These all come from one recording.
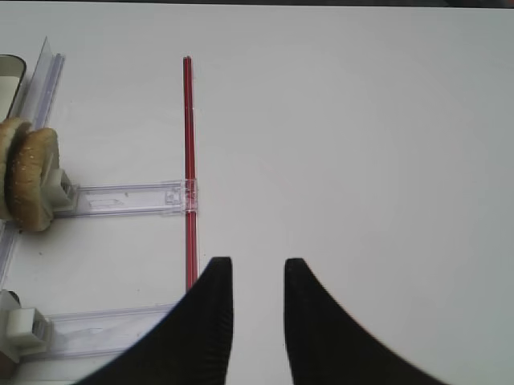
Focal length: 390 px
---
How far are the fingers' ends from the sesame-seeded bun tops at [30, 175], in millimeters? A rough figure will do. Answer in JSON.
{"result_mm": 267}
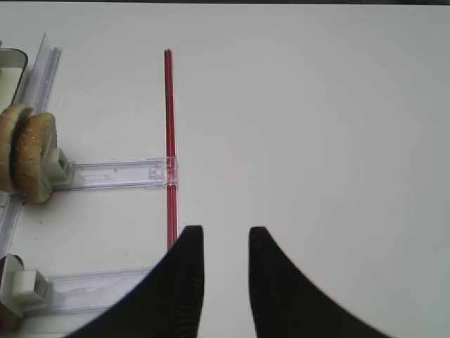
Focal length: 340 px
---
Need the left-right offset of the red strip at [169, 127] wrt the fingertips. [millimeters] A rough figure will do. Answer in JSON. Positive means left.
{"left_mm": 72}
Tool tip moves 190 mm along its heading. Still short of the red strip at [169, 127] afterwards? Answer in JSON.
{"result": true}
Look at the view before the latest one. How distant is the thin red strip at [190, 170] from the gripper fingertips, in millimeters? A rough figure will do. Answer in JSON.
{"result_mm": 318}
